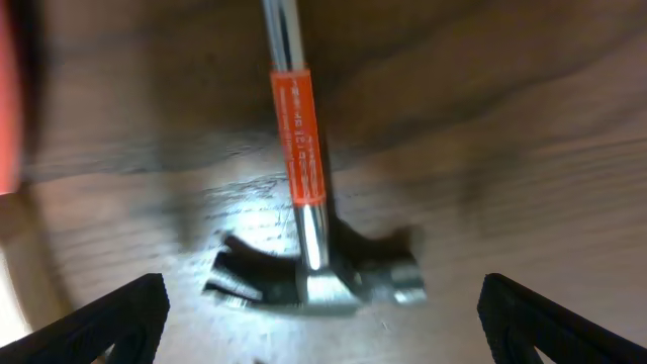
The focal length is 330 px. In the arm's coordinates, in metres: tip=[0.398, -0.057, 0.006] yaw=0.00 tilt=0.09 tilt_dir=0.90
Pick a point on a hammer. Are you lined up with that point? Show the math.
Hammer: at (321, 284)
Where the gripper would land: (318, 286)
Error right in the picture ≈ 0.001 m
Error up in the picture ≈ 0.001 m
Picture right, in the arm's axes = (cos(yaw), sin(yaw)) = (cos(0.00), sin(0.00)) = (1.000, 0.000)
Picture up, in the arm's axes = (-sin(yaw), cos(yaw)) = (0.000, 1.000)
Move = error right × picture right + error up × picture up = 0.001 × (1.000, 0.000) + 0.001 × (0.000, 1.000) = (0.001, 0.001) m
Goal = tip + move = (0.398, -0.057) + (0.001, 0.001) = (0.399, -0.056) m
Distance to move = √(0.001² + 0.001²) = 0.001 m
Lined up (within 0.02 m)? 0.001 < 0.02, so yes
